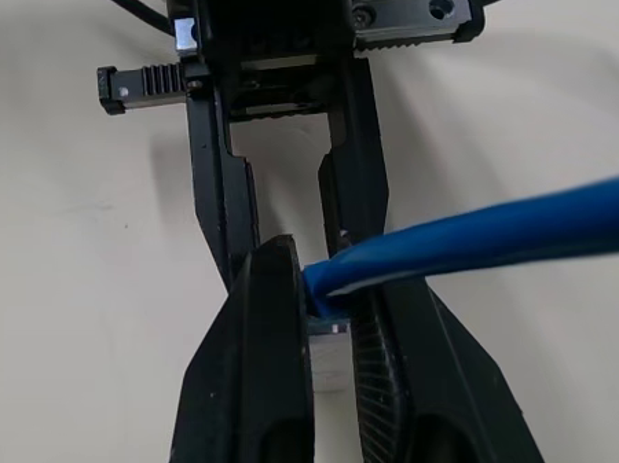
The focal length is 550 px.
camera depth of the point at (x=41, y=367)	164 mm.
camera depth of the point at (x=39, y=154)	195 mm.
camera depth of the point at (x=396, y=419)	64 mm.
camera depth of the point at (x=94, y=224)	183 mm.
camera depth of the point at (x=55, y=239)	181 mm.
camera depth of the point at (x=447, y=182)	195 mm.
